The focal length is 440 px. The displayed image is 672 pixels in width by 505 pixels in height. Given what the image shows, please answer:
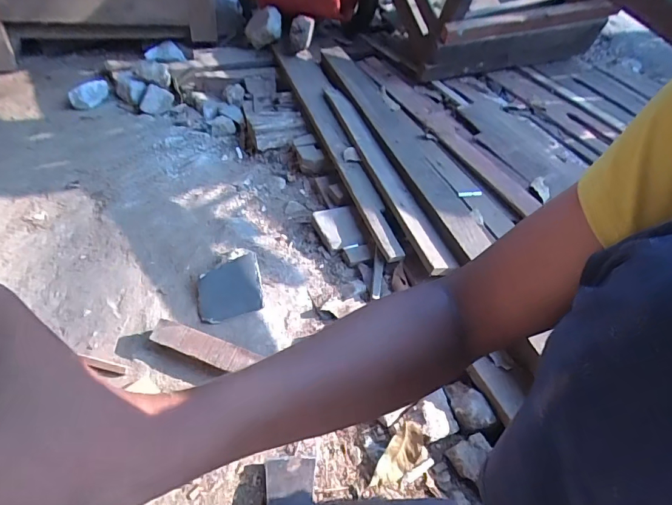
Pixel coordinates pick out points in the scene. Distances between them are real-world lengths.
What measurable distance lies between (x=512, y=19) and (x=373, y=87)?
1.350ft

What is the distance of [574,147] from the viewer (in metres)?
1.063

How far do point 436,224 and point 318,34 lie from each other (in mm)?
887

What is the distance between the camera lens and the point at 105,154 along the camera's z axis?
3.724 ft

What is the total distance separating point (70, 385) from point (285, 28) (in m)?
1.608

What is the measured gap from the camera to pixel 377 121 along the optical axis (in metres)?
1.089

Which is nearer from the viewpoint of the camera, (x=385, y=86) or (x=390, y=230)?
(x=390, y=230)

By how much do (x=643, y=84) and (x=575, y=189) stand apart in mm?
1344

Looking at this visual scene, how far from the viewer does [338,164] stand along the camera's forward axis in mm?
995

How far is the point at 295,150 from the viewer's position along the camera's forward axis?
3.635ft

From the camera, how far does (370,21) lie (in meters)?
1.581

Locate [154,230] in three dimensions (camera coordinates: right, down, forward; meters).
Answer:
(-0.391, -0.046, 0.938)

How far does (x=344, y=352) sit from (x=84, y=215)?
0.962m

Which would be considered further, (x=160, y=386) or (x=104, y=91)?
(x=104, y=91)

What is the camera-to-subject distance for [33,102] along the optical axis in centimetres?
142.5

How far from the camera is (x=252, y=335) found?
72.6 cm

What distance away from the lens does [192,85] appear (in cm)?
137.5

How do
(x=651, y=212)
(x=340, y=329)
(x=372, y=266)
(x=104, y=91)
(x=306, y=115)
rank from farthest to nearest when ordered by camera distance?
(x=104, y=91) > (x=306, y=115) > (x=372, y=266) > (x=340, y=329) > (x=651, y=212)

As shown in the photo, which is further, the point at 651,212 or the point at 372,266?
the point at 372,266

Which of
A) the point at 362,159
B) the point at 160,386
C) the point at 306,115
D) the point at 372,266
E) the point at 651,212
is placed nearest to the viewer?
the point at 651,212

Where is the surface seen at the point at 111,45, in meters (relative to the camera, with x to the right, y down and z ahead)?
(-0.772, -0.713, 1.501)

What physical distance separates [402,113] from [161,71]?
766mm

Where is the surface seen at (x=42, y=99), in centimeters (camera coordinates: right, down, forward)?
(-96.8, -50.3, 143.7)
